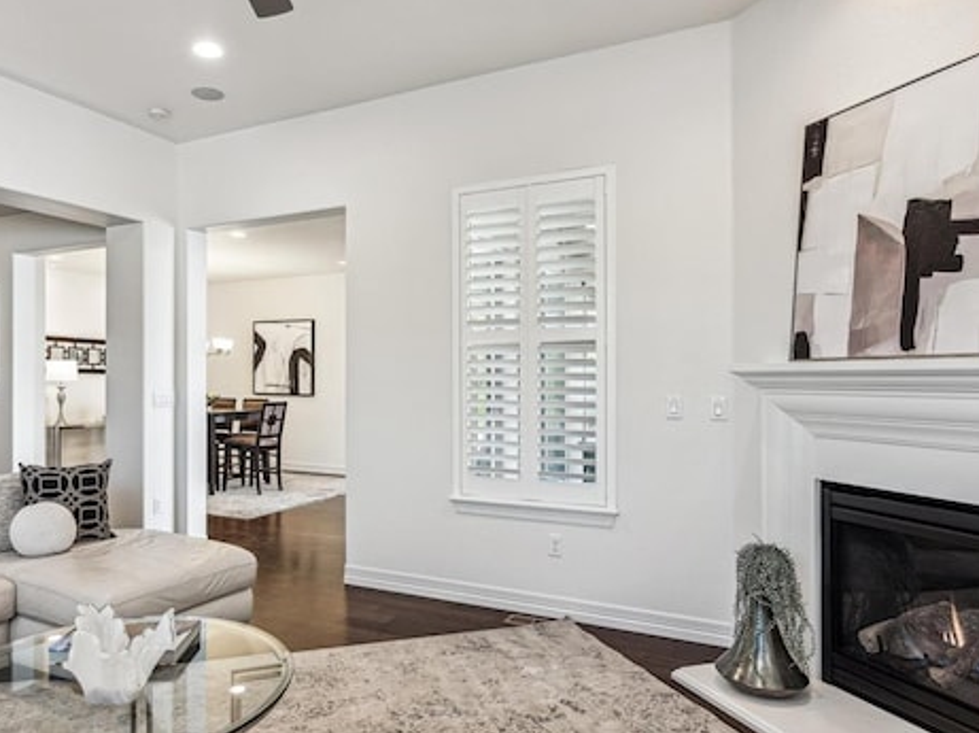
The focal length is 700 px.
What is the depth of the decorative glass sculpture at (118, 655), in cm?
182.4
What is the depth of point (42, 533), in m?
3.357
